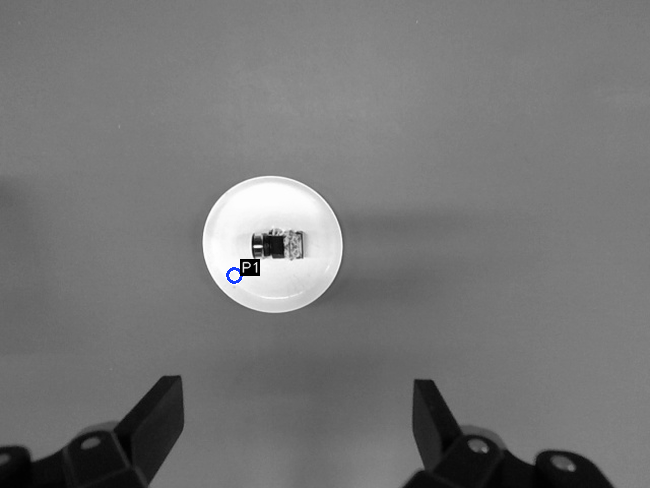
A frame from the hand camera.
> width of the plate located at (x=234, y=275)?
About 187 mm.
